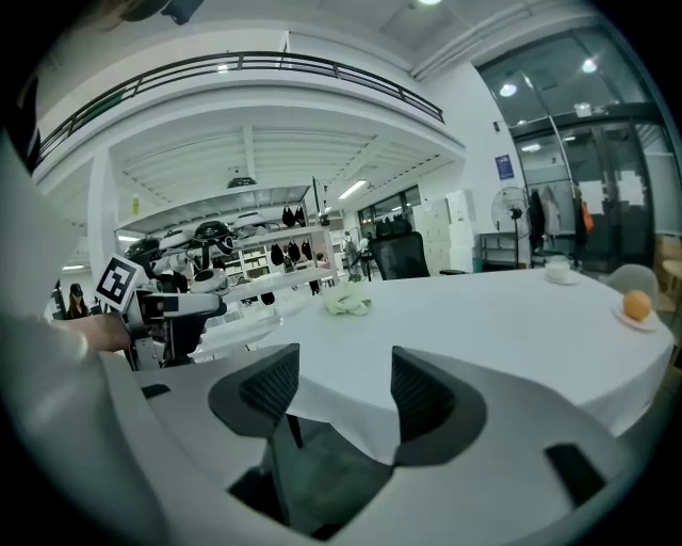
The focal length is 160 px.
point (299, 325) range from camera (mm): 515
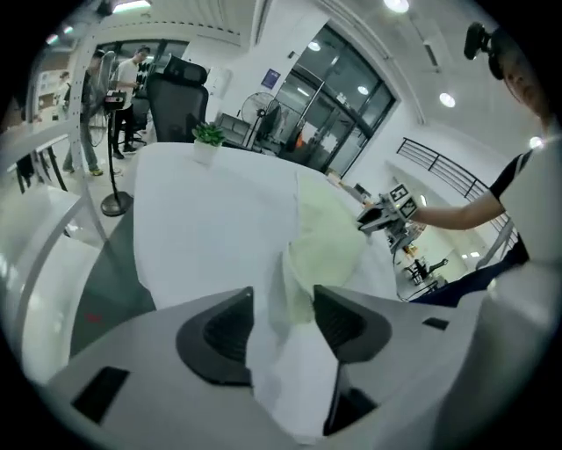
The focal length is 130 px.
point (401, 185) range from camera (mm): 306
